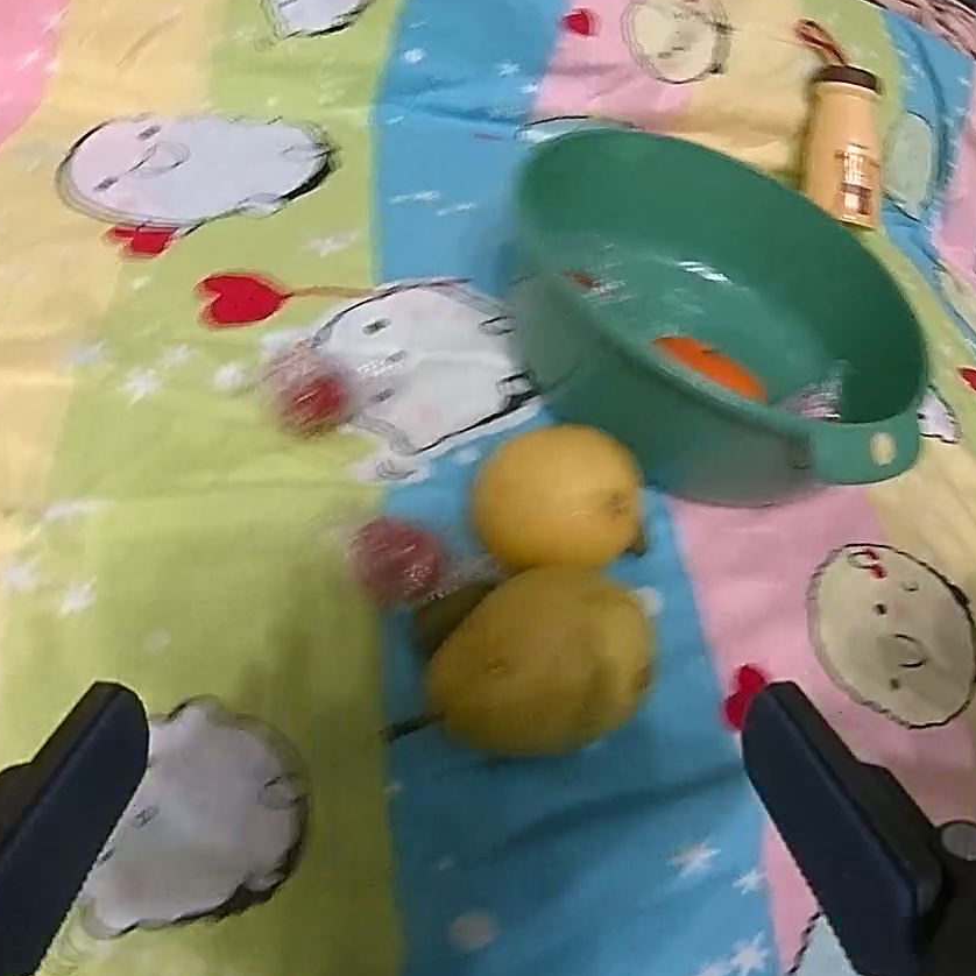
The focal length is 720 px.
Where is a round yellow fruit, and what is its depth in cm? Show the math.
Location: (557, 500)
Endpoints: (468, 501), (641, 495)
Apparent span = √((641 − 468)² + (501 − 495)²) = 173 px
True span ≈ 5.7 cm
Depth = focal length × true span ÷ apparent span = 720 × 5.7 ÷ 173 = 23.7 cm
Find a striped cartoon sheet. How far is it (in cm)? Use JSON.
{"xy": [172, 331], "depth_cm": 28.8}
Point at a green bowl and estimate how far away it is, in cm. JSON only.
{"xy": [718, 308], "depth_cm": 37.5}
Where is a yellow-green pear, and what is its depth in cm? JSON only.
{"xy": [543, 659], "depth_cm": 18.0}
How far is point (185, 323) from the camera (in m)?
0.293
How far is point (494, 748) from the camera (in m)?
0.190
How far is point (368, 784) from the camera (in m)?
0.193
